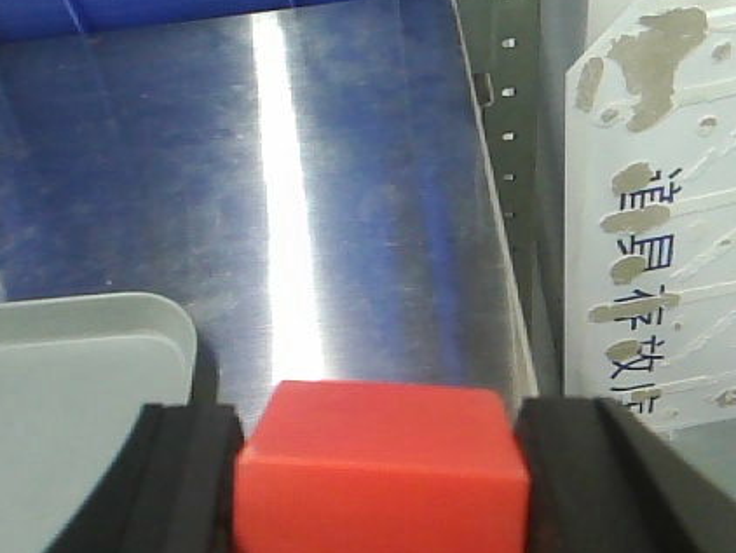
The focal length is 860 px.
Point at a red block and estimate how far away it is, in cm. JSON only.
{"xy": [382, 491], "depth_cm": 9.7}
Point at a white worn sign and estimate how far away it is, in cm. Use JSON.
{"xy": [719, 102], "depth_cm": 83.2}
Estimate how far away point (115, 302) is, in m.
0.36
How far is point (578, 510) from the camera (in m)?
0.09
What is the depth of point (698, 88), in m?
0.82
